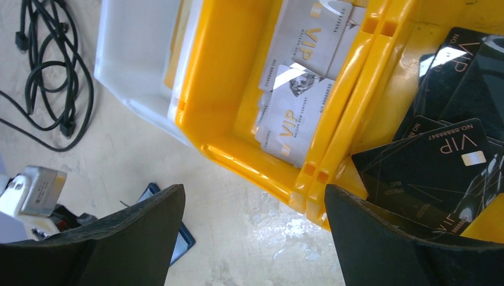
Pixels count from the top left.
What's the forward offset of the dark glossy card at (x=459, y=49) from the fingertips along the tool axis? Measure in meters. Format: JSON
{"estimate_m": 0.080}
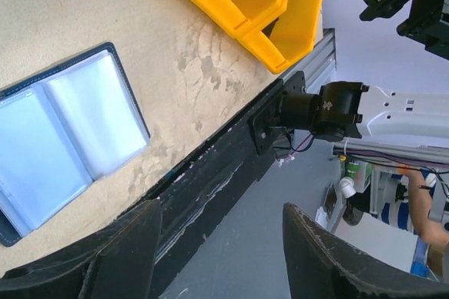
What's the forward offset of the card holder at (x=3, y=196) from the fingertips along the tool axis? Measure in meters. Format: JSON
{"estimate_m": 0.052}
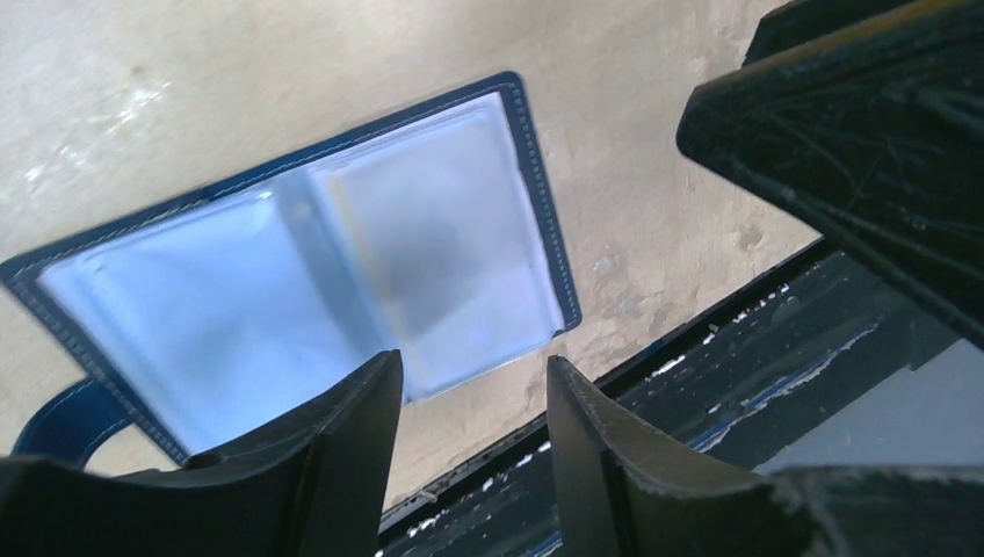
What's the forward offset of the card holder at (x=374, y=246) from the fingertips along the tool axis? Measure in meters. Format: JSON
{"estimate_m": 0.039}
